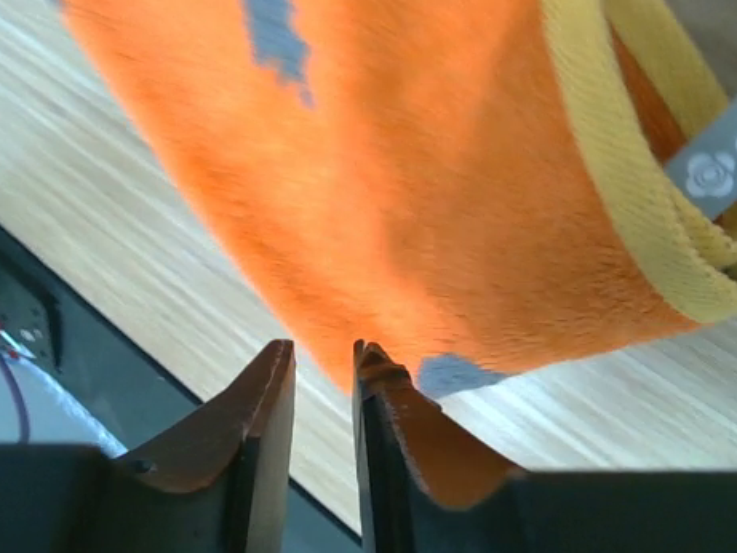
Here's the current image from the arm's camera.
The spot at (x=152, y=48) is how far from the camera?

~7 inches

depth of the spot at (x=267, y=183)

~7 inches

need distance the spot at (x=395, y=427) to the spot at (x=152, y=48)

~5 inches

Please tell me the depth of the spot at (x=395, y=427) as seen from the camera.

~3 inches

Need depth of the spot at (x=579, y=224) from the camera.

~5 inches

